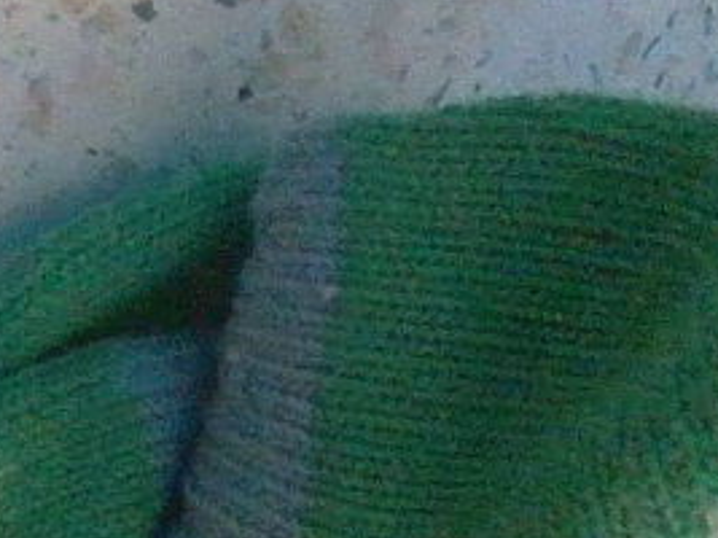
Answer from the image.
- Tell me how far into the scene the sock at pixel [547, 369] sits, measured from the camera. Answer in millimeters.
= 76
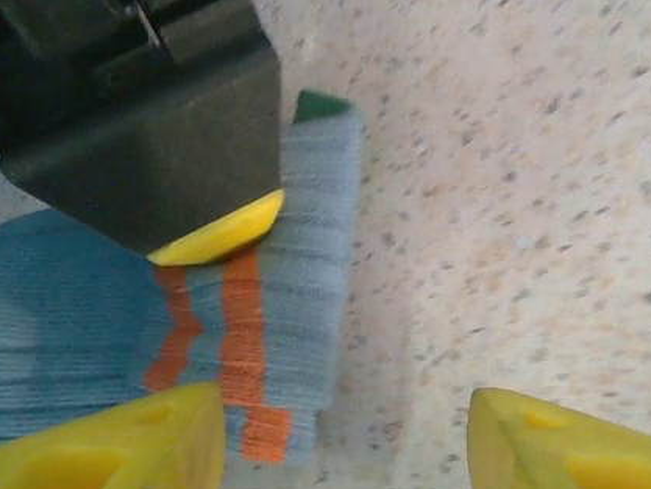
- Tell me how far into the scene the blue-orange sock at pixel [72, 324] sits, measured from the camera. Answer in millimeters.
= 207
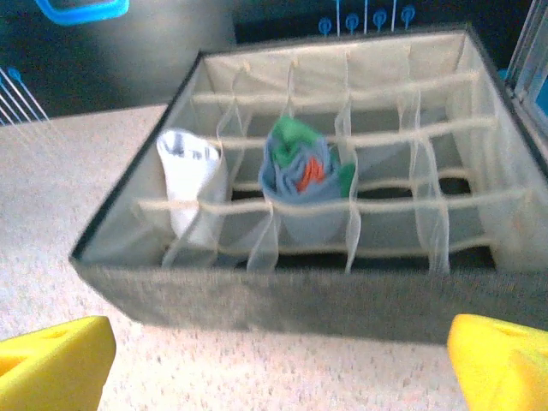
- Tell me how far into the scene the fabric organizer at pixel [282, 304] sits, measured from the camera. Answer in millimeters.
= 222
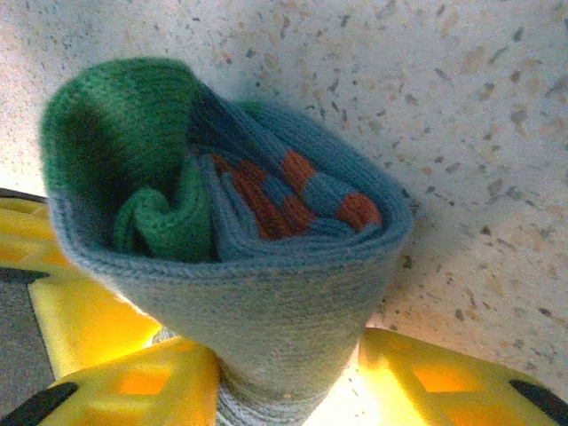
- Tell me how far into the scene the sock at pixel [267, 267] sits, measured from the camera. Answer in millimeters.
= 57
